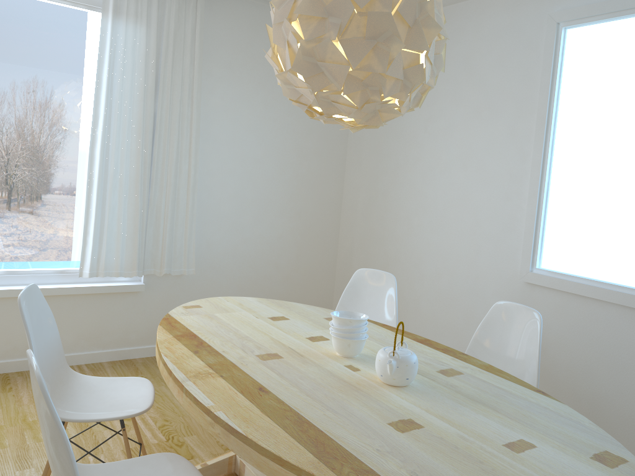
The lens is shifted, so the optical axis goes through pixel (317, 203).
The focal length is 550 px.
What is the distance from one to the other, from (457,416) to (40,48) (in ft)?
10.8

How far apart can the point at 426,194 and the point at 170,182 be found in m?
1.84

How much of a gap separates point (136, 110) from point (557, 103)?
266 cm

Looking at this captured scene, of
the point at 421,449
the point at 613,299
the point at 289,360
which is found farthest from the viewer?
the point at 613,299

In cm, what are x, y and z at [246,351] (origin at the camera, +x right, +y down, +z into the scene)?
(-27, 56, 208)

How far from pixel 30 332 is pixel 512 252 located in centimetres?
265

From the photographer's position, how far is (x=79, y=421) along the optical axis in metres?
1.95

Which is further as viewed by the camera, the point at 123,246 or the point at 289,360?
the point at 123,246

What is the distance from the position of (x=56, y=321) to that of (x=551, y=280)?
10.2 ft

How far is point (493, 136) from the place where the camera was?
354 cm

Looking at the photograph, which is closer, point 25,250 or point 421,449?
point 421,449

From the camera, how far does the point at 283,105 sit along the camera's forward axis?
174 inches

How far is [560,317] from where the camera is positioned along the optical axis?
3.10 meters

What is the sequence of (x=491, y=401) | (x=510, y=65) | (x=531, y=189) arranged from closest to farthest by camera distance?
(x=491, y=401), (x=531, y=189), (x=510, y=65)

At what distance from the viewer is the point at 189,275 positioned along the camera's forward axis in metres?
4.11

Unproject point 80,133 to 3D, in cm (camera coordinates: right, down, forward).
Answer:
(-159, -47, 368)

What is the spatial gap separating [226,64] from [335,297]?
2.18 m

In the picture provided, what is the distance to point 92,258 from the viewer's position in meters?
3.60

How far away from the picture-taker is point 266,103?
171 inches

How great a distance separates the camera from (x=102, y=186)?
12.0 feet

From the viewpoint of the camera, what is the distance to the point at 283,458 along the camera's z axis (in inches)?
52.3

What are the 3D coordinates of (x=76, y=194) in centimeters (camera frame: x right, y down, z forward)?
(-162, -6, 370)

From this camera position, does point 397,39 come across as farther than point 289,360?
No
